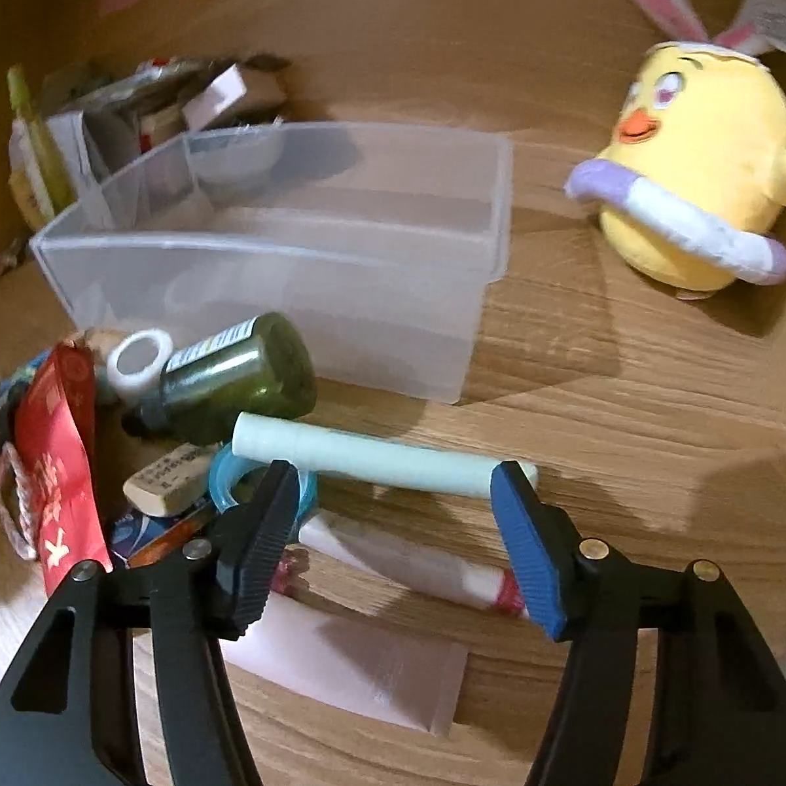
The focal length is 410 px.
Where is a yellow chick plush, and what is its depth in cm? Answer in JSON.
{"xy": [707, 178], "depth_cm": 14.6}
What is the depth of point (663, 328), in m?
0.206
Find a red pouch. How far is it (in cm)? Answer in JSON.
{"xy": [59, 460], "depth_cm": 12.3}
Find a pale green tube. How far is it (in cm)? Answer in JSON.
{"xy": [374, 453], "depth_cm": 13.1}
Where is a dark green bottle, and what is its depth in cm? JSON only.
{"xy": [236, 375], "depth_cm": 13.3}
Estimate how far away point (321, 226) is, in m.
0.281
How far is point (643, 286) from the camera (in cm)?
23.2
